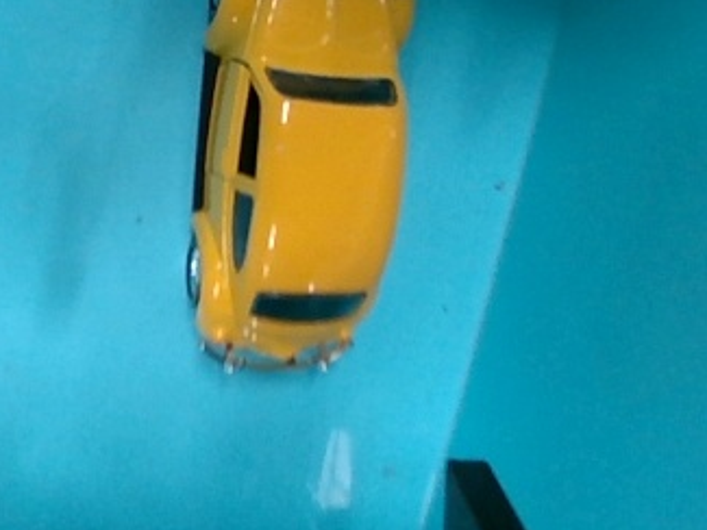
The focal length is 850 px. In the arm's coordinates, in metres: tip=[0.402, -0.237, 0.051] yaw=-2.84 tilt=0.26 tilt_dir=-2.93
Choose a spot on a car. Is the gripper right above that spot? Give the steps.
Car: pixel (301, 144)
Going straight down, the gripper lands at: (161, 373)
Offset right in the picture ≈ 0.028 m
Offset up in the picture ≈ 0.062 m
Picture right, in the arm's axes = (cos(yaw), sin(yaw)) = (cos(-2.84), sin(-2.84)) = (-0.955, -0.297)
Picture up, in the arm's axes = (-sin(yaw), cos(yaw)) = (0.297, -0.955)
Move = offset right × picture right + offset up × picture up = 0.028 × (-0.955, -0.297) + 0.062 × (0.297, -0.955) = (-0.008, -0.068) m
New position = tip + move = (0.402, -0.237) + (-0.008, -0.068) = (0.394, -0.305) m
Length of the move = √((-0.008)² + (-0.068)²) = 0.068 m
Lined up (within 0.02 m)? 0.068 ≥ 0.02, so no
